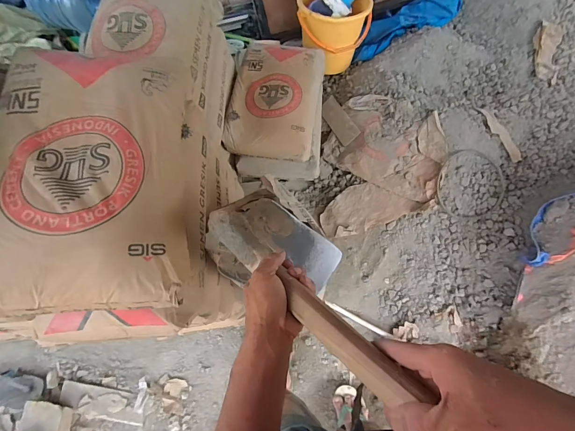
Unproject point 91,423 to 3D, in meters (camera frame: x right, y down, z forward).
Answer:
(-0.724, 0.767, 1.181)

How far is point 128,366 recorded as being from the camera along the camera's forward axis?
1.246 meters

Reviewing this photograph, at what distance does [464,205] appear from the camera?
1.403 metres

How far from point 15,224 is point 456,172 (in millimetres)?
1492

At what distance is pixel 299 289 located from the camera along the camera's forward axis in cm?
35.5

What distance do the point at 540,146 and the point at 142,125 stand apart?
67.32 inches

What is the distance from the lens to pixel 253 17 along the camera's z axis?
1889 mm

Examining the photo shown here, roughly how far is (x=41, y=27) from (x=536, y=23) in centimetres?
272.2

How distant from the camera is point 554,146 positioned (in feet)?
4.843

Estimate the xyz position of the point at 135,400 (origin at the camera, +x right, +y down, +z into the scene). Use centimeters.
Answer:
(-56.6, 69.0, 119.4)

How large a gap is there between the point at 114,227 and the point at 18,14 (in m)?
1.979

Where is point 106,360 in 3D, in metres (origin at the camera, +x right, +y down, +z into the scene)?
(-0.709, 0.568, 1.252)

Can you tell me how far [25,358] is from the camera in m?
1.275

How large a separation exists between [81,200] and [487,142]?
1628 mm

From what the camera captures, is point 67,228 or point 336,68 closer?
point 67,228

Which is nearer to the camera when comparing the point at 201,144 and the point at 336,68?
the point at 201,144

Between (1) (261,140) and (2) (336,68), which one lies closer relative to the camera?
(1) (261,140)

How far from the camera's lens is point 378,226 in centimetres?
135.4

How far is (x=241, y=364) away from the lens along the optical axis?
0.324 m

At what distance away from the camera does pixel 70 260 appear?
1.756ft

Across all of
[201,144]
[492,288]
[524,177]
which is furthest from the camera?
[524,177]

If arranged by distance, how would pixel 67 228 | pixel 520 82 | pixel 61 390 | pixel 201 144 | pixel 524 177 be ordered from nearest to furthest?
pixel 67 228
pixel 201 144
pixel 61 390
pixel 524 177
pixel 520 82

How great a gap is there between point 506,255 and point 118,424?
1649 mm
